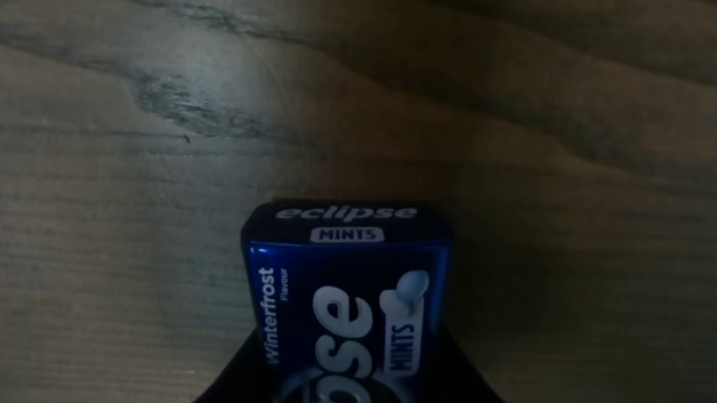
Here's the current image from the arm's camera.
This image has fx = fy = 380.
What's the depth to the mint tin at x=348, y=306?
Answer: The camera is 65 mm from the mint tin at x=348, y=306.
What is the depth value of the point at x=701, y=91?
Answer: It's 77 mm away.
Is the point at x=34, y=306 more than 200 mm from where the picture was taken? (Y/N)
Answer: N.
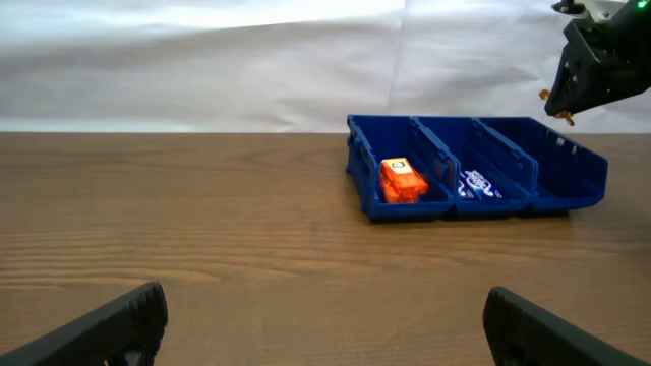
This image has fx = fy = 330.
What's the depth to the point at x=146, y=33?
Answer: The camera is 508 mm from the point at x=146, y=33.
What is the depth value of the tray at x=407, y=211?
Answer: It's 380 mm away.
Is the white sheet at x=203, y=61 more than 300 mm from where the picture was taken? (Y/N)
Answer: Y.
